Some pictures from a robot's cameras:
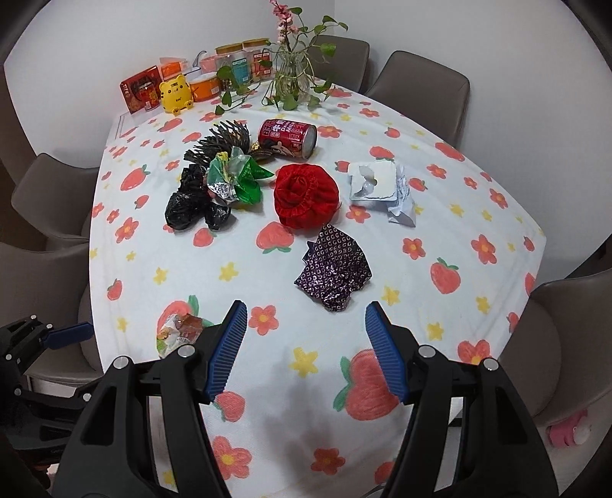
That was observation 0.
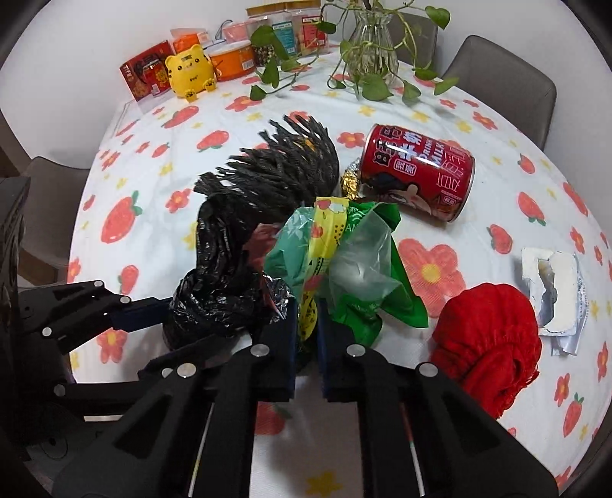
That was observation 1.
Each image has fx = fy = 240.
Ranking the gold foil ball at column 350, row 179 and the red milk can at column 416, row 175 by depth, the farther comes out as the gold foil ball.
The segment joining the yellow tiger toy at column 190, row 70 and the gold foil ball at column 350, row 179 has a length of 458 millimetres.
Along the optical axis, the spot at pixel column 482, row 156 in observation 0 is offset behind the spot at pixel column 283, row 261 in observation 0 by 464 millimetres.
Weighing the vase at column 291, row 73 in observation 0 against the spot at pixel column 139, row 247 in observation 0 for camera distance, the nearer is the spot at pixel column 139, row 247 in observation 0.
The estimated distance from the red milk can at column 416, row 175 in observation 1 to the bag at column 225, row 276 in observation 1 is 149 millimetres.
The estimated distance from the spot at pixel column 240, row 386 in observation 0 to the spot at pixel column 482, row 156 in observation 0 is 1131 millimetres.
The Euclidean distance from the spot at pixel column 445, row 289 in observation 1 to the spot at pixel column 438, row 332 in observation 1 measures 56 millimetres.
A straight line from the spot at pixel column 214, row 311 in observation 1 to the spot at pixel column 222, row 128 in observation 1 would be 287 millimetres long.
